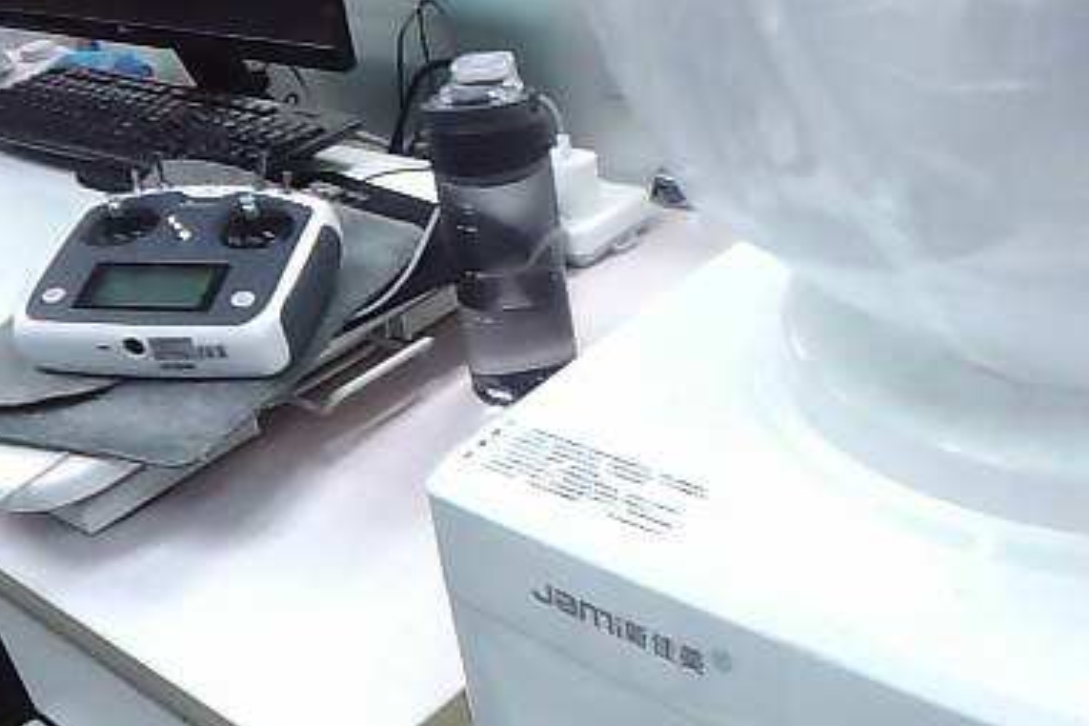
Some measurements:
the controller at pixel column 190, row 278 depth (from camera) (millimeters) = 760
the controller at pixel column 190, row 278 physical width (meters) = 0.17
